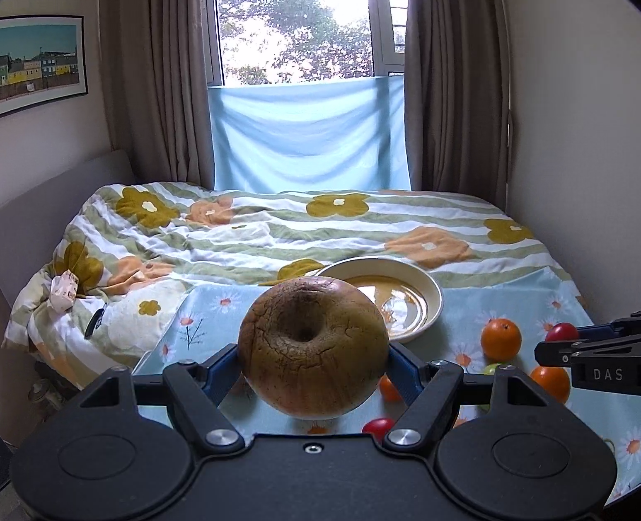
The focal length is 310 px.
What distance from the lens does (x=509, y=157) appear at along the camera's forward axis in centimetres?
130.3

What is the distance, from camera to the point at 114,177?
4.466 feet

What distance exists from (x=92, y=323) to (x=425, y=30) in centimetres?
180.7

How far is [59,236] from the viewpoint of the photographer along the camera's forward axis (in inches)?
37.49

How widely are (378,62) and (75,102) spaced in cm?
162.2

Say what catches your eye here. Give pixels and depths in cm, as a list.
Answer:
- cracked brown apple (313, 348): 11.5 cm

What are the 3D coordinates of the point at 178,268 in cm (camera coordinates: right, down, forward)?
(-48.9, 2.3, 98.6)

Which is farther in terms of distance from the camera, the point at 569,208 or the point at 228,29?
the point at 228,29

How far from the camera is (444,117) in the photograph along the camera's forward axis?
1340 millimetres

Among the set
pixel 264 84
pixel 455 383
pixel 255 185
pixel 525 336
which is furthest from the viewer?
pixel 255 185

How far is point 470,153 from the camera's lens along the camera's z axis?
55.28 inches

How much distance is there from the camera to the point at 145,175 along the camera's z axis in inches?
61.47

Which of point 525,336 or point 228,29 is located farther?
point 228,29

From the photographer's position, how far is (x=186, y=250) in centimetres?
108.3

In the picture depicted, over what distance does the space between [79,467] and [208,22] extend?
1.916 meters

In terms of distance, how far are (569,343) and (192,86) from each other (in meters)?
1.776

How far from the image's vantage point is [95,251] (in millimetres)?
927

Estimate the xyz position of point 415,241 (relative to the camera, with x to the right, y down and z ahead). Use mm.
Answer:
(316, -66, 997)
